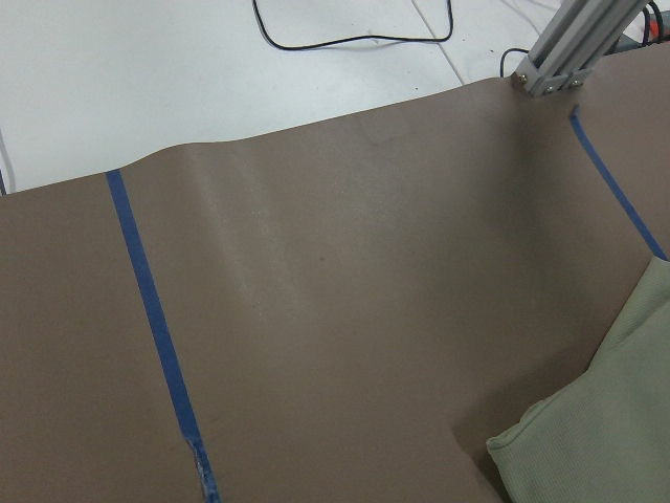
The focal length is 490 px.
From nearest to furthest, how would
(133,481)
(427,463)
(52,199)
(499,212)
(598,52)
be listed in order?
(133,481), (427,463), (52,199), (499,212), (598,52)

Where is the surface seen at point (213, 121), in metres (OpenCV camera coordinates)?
(-0.129, -0.140, 0.513)

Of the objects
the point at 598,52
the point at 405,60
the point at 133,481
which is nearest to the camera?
the point at 133,481

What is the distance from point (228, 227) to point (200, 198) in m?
0.031

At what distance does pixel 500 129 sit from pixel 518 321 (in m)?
0.178

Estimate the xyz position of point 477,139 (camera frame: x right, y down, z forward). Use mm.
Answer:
(125, -101, 428)

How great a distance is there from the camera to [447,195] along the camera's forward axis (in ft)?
1.310

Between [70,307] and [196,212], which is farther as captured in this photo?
[196,212]

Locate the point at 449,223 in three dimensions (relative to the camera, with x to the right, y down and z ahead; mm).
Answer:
(91, -24, 388)

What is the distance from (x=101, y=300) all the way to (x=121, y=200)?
0.244 feet

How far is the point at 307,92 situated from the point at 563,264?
32.9 centimetres

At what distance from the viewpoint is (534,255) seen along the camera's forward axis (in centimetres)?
39.0

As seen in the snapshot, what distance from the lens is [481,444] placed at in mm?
324

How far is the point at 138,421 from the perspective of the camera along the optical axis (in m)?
0.294

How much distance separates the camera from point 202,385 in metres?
0.308

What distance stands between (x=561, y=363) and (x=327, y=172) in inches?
8.96

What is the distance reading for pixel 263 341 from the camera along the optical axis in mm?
326

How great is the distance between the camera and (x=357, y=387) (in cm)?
32.4

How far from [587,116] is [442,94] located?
14.5cm

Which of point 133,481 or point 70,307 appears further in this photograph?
point 70,307

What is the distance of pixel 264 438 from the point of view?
302 mm

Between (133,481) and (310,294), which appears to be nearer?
(133,481)

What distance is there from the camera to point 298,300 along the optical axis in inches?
13.45
